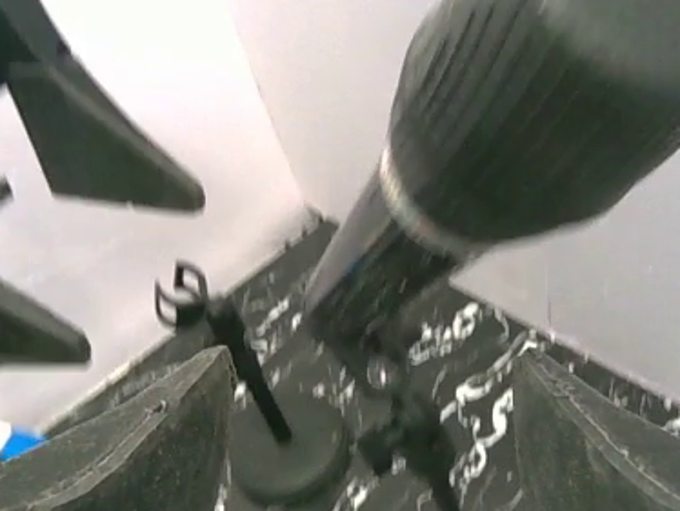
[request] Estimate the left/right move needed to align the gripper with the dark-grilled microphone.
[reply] 3.0cm right
